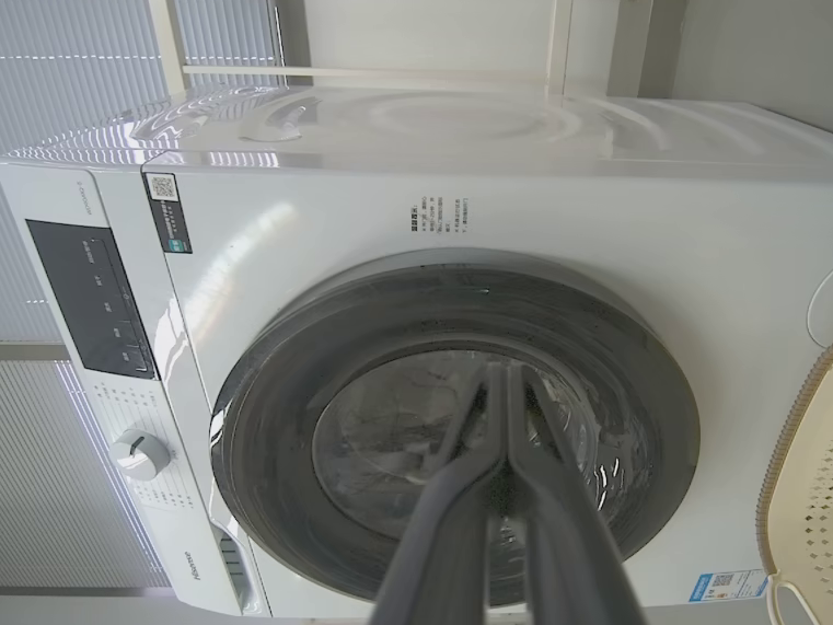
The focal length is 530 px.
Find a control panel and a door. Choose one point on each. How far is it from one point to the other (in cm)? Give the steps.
Control panel: at (90, 298), depth ≈ 46.0 cm
Door: at (281, 414), depth ≈ 48.4 cm
Offset across the image ≈ 19.3 cm
Depth offset = 48.4 - 46.0 = 2.4 cm
Distance = √(offset across the image² + depth offset²) = √(19.3² + 2.4²) = 19.4 cm
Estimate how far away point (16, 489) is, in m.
1.86
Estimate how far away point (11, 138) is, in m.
1.32
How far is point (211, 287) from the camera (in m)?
0.46
